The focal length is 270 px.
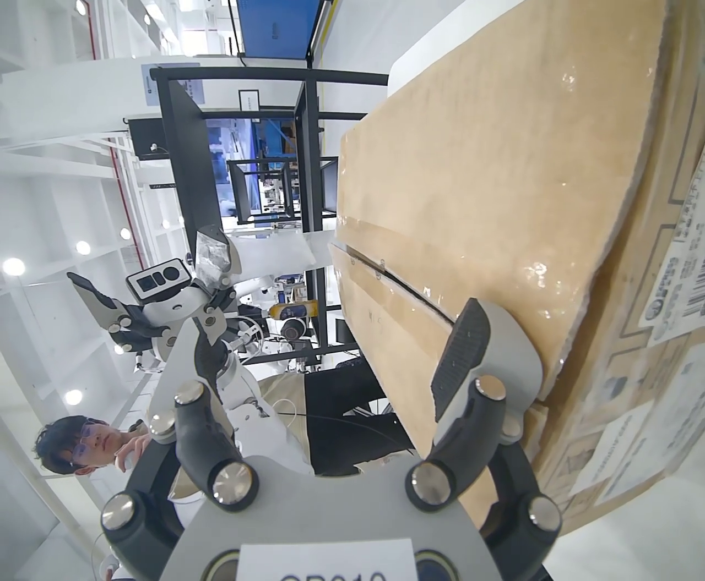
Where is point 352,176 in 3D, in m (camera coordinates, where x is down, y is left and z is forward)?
(-0.107, -0.005, 0.257)

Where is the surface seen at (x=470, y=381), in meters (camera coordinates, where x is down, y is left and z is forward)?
(0.028, -0.036, 0.077)

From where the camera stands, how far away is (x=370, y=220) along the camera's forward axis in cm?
21.9

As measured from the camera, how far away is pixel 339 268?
333 millimetres

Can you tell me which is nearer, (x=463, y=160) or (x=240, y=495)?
(x=240, y=495)

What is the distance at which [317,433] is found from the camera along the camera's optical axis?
30.77 inches

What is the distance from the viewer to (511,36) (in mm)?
84

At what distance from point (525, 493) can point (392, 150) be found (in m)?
0.182

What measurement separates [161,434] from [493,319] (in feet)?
0.344

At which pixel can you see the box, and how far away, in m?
(496, 193), 0.096 m

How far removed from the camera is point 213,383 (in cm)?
9.4

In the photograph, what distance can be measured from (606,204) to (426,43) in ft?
1.596

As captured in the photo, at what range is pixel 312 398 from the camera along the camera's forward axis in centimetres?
83.9

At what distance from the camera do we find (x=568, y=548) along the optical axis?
0.804 feet

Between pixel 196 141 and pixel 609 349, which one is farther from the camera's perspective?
pixel 196 141

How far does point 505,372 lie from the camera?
78mm

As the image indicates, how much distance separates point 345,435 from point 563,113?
872 mm

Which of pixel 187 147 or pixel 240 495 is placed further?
pixel 187 147
